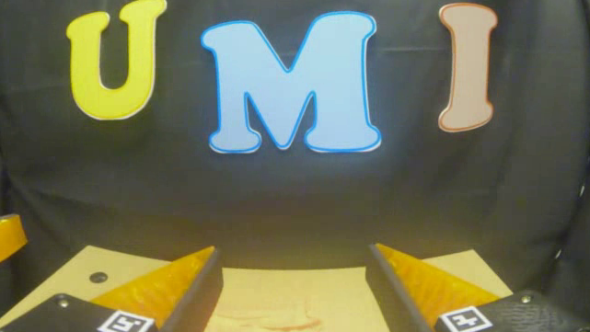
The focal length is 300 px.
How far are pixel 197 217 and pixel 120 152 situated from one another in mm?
341

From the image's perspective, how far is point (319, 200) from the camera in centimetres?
87.4

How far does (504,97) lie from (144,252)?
1354 millimetres

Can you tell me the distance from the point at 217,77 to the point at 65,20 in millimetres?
649

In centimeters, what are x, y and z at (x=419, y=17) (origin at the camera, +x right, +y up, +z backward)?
(35.5, 46.1, -67.5)

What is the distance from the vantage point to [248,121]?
0.798m

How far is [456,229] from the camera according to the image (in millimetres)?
908

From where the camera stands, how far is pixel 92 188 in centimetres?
86.0

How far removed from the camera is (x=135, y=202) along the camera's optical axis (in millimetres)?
875

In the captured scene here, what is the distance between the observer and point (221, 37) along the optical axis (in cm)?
71.7

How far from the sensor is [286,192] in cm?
86.5

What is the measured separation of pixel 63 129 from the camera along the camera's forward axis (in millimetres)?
791

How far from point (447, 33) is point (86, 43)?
1118 mm

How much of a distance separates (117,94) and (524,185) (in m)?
1.383

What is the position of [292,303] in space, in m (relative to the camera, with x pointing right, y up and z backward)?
(-0.007, -0.460, -0.779)

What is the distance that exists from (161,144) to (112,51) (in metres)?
0.374

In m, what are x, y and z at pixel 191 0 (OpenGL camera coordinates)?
(-0.301, 0.530, -0.686)

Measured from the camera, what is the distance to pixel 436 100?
0.758 metres
